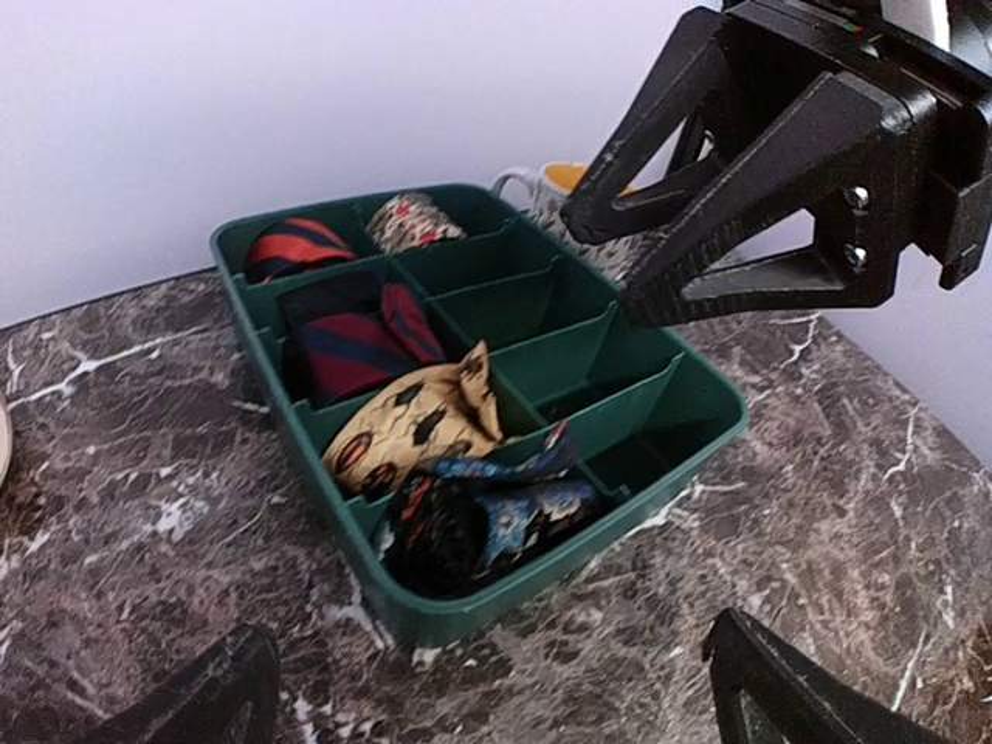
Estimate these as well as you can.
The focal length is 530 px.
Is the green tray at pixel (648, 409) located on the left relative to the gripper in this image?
No.
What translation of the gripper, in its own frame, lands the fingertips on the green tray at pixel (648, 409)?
Right 10.8 cm, then down 7.6 cm, then forward 24.5 cm.
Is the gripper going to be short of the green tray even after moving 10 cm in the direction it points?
Yes.
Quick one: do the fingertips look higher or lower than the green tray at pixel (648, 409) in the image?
Lower.
